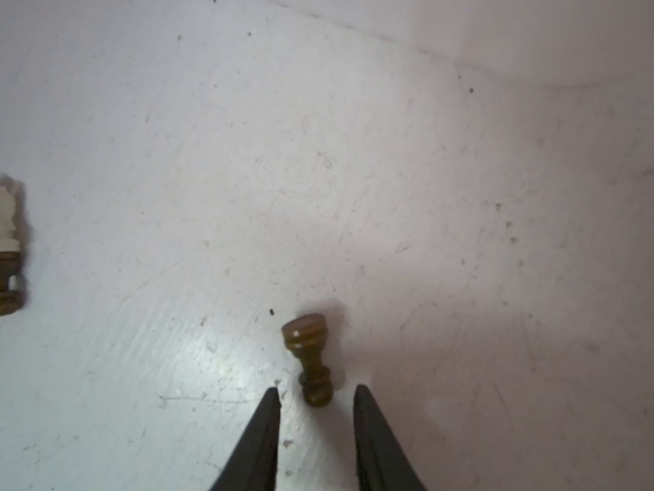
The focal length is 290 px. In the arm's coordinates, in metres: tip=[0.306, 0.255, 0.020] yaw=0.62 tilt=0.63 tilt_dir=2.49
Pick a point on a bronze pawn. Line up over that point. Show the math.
Bronze pawn: at (311, 360)
Spot straight below the gripper: (323, 394)
Offset right in the picture ≈ -0.003 m
Offset up in the picture ≈ 0.011 m
Picture right, in the arm's axes = (cos(yaw), sin(yaw)) = (cos(0.62), sin(0.62)) = (0.814, 0.581)
Picture up, in the arm's axes = (-sin(yaw), cos(yaw)) = (-0.581, 0.814)
Move = offset right × picture right + offset up × picture up = -0.003 × (0.814, 0.581) + 0.011 × (-0.581, 0.814) = (-0.009, 0.007) m
New position = tip + move = (0.306, 0.255) + (-0.009, 0.007) = (0.297, 0.262) m
Distance to move = √((-0.009)² + 0.007²) = 0.011 m
Lined up already (within 0.02 m)? 0.011 < 0.02, so yes
